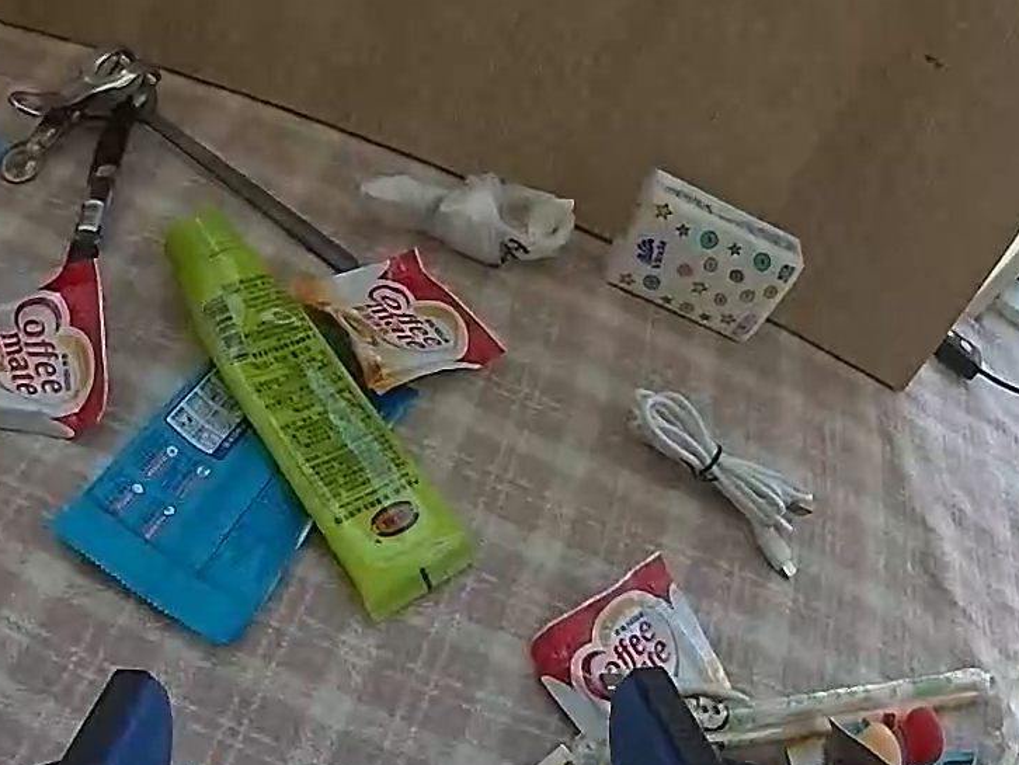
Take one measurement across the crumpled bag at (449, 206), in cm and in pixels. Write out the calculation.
True span ≈ 8.4 cm
Edges: (367, 180), (567, 245)
Span in pixels = √((567 − 367)² + (245 − 180)²) = 210 px
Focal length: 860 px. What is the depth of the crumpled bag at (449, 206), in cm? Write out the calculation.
Depth = focal length × true span ÷ span in pixels = 860 × 8.4 ÷ 210 = 34.4 cm
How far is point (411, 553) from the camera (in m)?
0.27
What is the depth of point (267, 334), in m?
0.29
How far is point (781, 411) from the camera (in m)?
0.35
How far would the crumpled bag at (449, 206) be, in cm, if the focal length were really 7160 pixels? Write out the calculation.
Depth = focal length × true span ÷ span in pixels = 7160 × 8.4 ÷ 210 = 286.4 cm
